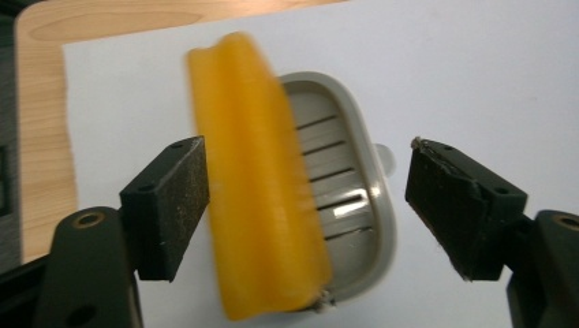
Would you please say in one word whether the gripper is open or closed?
Open
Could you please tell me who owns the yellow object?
I'm sorry, but the photo doesn't show who owns it, so I can't tell.
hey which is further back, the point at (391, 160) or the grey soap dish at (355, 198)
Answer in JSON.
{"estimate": "point at (391, 160)"}
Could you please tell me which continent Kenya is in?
Kenya is in Africa.
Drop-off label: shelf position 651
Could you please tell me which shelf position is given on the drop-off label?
The label gives shelf position 651.
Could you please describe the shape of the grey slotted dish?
It is a shallow dish with rounded corners and a raised rim.
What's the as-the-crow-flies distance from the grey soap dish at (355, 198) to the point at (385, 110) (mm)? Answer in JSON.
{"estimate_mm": 100}
